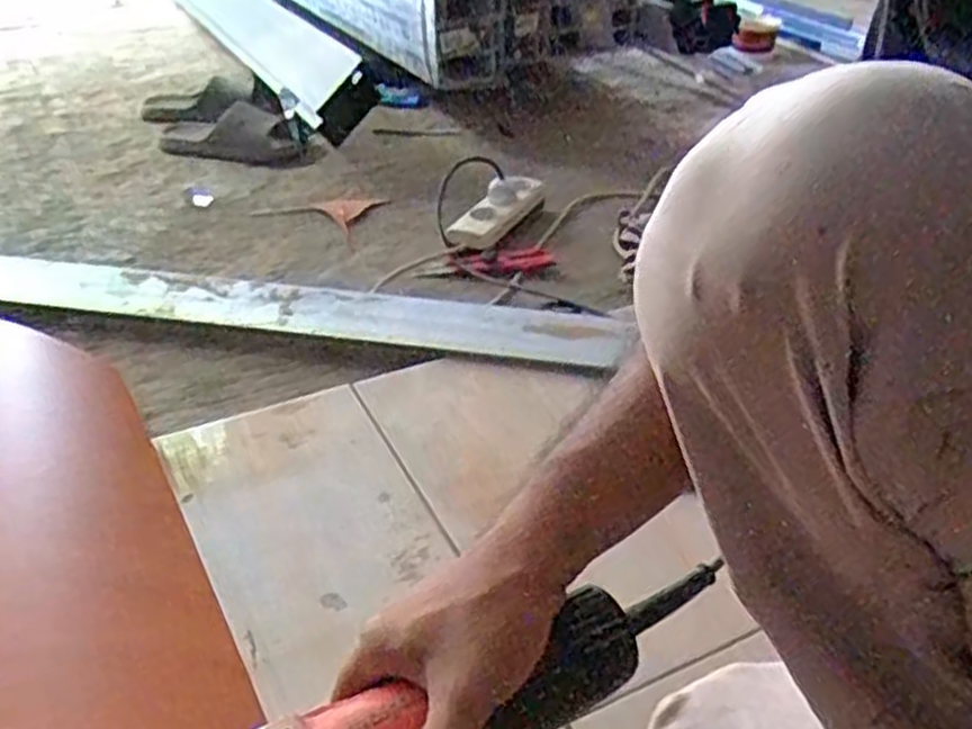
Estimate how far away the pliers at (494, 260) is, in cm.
106.8
